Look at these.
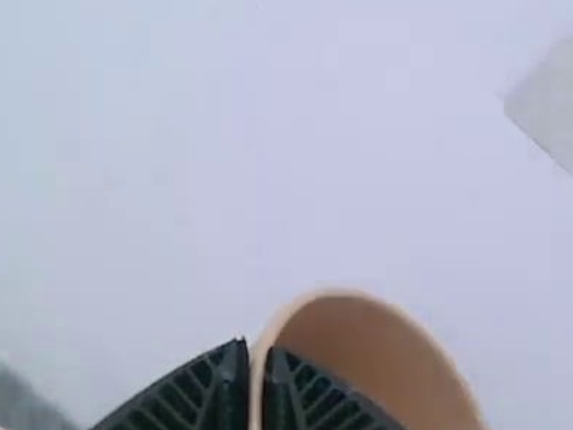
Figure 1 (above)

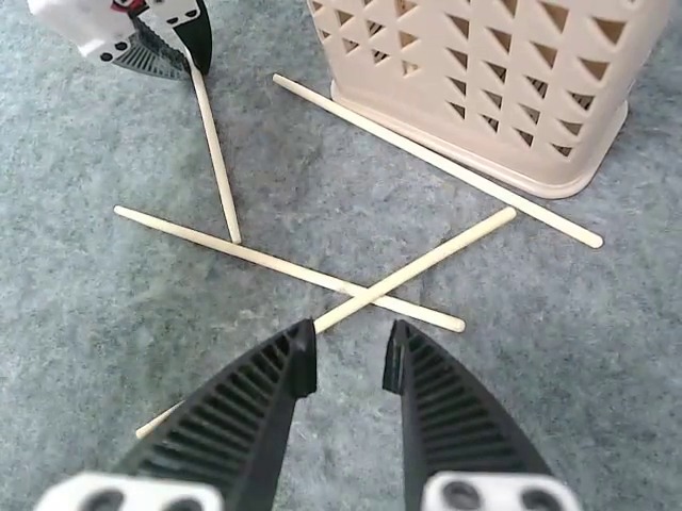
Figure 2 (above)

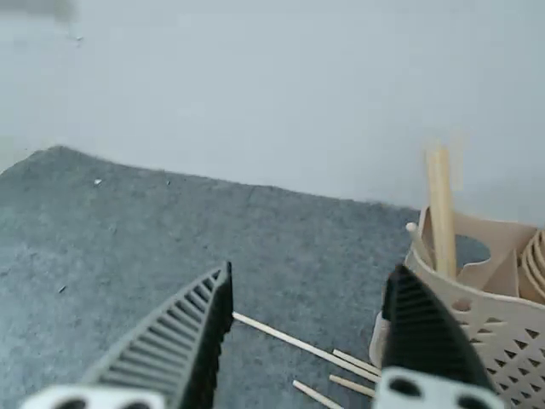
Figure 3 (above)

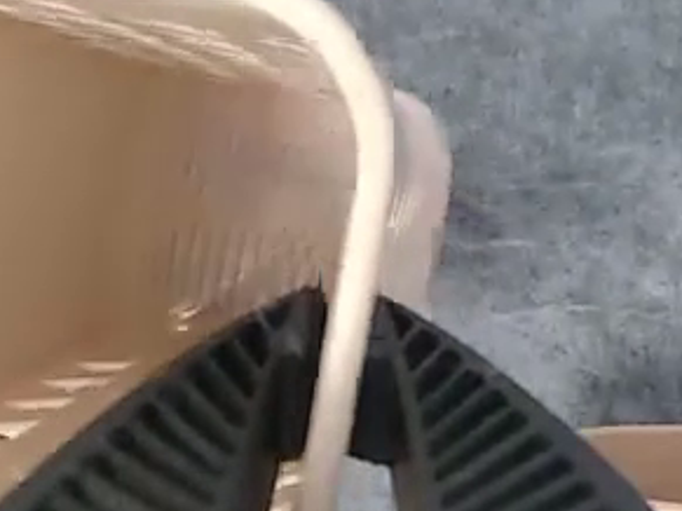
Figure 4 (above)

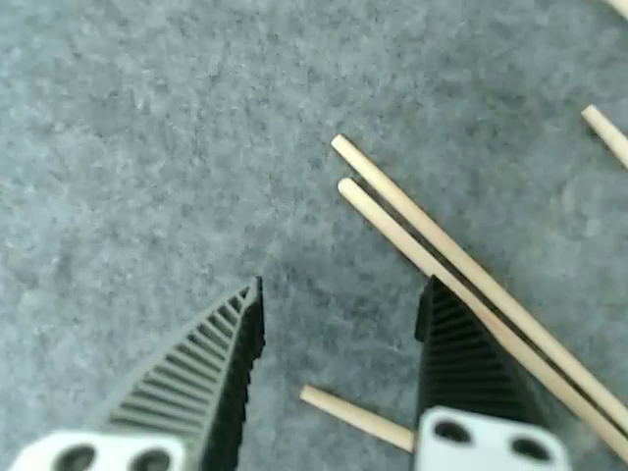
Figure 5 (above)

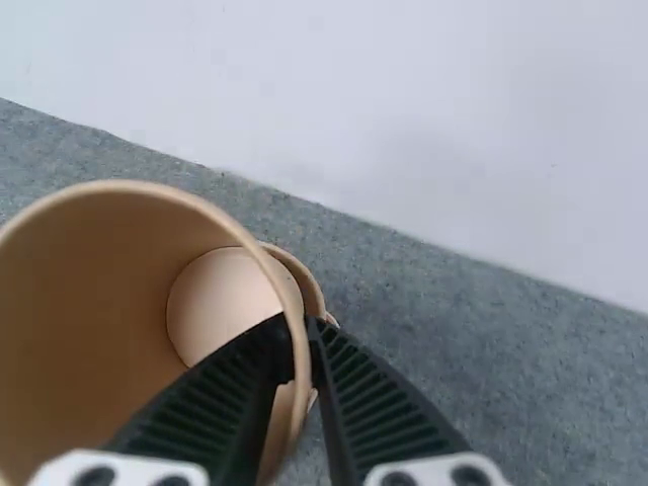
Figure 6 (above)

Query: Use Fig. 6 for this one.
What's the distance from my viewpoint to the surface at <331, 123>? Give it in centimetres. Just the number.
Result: 35.4
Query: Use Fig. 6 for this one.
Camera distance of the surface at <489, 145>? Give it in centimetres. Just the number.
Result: 32.8
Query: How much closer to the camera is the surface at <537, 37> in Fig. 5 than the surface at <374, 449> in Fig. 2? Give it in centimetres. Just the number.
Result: 6.1
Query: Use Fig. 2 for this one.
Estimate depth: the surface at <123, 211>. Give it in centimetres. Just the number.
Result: 27.5
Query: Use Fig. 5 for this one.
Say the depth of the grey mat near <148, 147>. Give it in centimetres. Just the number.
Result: 13.9
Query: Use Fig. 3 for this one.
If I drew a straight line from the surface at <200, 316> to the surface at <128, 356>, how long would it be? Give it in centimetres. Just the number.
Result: 1.9
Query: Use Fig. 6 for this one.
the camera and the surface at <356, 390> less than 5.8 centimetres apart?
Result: no
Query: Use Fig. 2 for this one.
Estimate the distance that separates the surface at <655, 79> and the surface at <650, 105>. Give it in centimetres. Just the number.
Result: 1.5
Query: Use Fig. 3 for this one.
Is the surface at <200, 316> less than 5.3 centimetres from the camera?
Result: no
